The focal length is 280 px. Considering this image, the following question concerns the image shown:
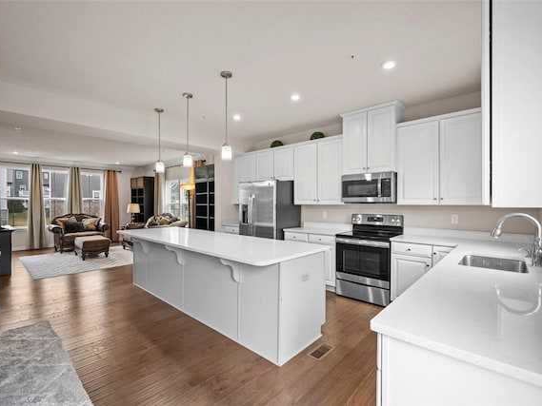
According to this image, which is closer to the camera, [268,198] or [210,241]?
[210,241]

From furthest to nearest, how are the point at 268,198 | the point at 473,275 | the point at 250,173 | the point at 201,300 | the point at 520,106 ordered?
the point at 250,173 → the point at 268,198 → the point at 201,300 → the point at 473,275 → the point at 520,106

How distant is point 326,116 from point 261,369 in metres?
3.40

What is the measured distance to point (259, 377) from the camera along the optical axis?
80.8 inches

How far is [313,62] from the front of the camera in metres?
2.59

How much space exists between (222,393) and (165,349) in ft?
2.66

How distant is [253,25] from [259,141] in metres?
3.67

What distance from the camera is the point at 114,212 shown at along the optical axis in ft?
31.1

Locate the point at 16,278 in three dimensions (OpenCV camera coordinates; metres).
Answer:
(-4.45, 1.31, 4.82)

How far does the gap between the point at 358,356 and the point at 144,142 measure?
4102mm

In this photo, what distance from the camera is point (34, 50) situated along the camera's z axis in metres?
2.37

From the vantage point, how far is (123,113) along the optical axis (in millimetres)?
3841

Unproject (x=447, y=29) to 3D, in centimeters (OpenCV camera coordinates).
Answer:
(132, -130, 211)

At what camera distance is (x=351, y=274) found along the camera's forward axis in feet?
12.2

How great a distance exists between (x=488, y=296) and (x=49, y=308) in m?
4.36

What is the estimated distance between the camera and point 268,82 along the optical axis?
3.01 m

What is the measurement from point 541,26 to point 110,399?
281 centimetres

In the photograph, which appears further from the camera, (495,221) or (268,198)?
(268,198)

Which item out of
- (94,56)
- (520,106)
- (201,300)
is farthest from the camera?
(201,300)

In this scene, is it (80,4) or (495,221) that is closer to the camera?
(80,4)

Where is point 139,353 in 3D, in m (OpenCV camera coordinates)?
(-1.13, 1.29, 2.39)

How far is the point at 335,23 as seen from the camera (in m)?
2.05

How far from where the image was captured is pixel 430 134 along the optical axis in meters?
3.35
